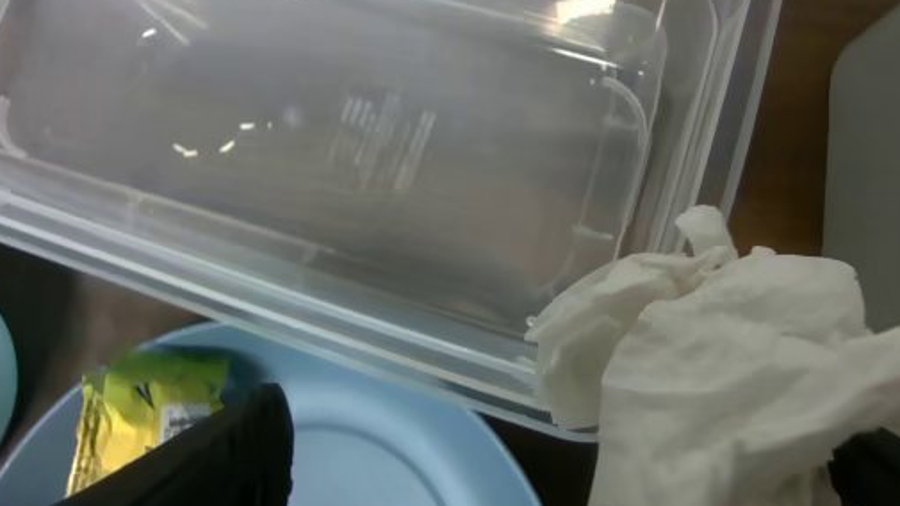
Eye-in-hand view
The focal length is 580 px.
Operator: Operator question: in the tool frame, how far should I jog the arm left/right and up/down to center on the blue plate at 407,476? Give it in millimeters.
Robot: 42 millimeters left; 106 millimeters down
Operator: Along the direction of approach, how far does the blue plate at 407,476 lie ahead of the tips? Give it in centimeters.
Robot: 8.6 centimeters
